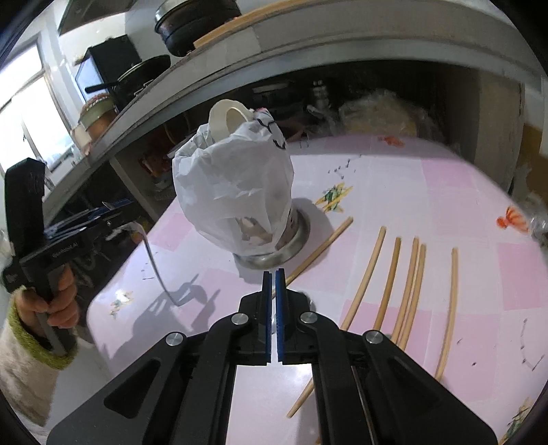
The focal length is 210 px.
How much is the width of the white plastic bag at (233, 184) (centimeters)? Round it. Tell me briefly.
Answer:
About 11 cm.
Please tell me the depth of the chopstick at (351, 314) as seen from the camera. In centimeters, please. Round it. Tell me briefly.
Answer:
Maybe 19 cm.
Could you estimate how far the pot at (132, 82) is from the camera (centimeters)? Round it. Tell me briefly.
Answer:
I'd estimate 57 cm.
